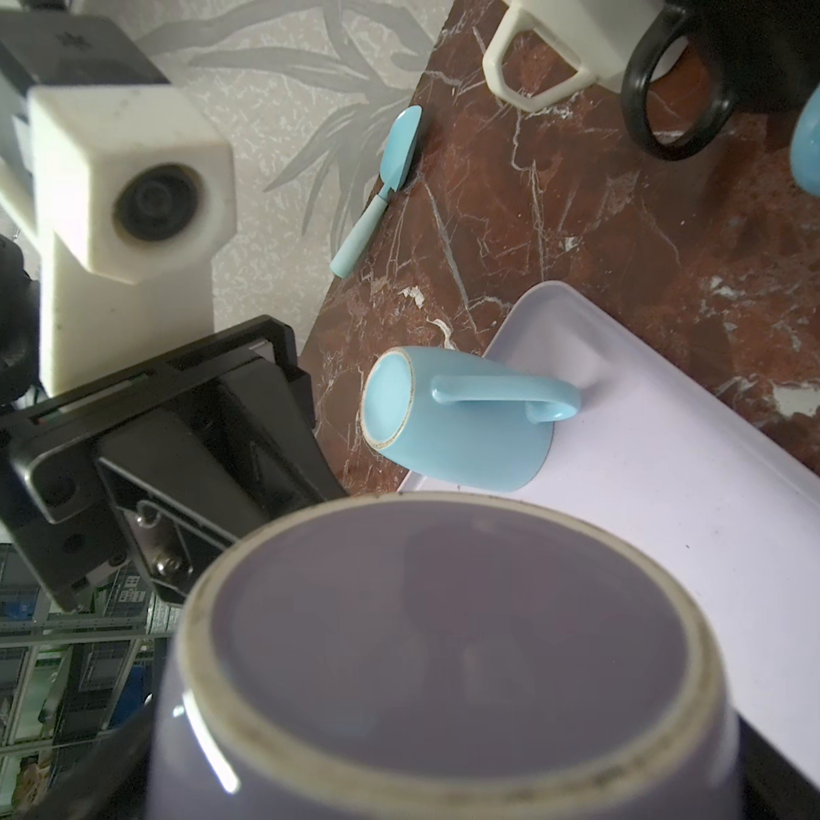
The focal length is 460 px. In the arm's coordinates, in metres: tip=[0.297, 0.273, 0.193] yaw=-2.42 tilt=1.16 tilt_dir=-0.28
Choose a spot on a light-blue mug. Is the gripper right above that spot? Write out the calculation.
Light-blue mug: pixel (457, 419)
Spot straight below the gripper: (424, 677)
Offset right in the picture ≈ -0.092 m, ignoring height (the point only appears right of the landing spot because of the viewpoint)
Offset up in the picture ≈ 0.110 m
Picture right, in the arm's axes = (cos(yaw), sin(yaw)) = (cos(-2.42), sin(-2.42)) = (-0.751, -0.661)
Picture up, in the arm's axes = (-sin(yaw), cos(yaw)) = (0.661, -0.751)
Move = offset right * picture right + offset up * picture up = -0.092 * (-0.751, -0.661) + 0.110 * (0.661, -0.751) = (0.142, -0.022) m
Goal = tip + move = (0.297, 0.273) + (0.142, -0.022) = (0.439, 0.251) m
Distance to move = sqrt(0.142^2 + (-0.022)^2) = 0.144 m
Lined up (within 0.02 m)? 0.144 >= 0.02, so no
